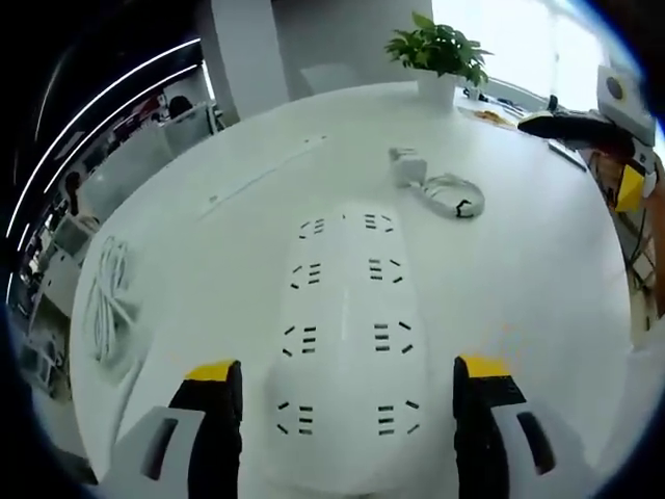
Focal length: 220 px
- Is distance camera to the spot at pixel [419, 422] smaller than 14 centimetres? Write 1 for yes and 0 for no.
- 1
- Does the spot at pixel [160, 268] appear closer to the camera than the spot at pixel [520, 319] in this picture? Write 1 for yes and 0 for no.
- 0
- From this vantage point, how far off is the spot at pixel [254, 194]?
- 27.3 centimetres.
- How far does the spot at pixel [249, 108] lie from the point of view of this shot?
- 186.6 centimetres.
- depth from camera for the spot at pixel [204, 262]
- 20.5 centimetres.
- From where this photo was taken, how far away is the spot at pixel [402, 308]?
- 12.3 centimetres.
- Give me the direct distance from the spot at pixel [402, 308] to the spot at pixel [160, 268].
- 28.3 centimetres.
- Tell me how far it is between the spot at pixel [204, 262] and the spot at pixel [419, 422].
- 23.7 centimetres.
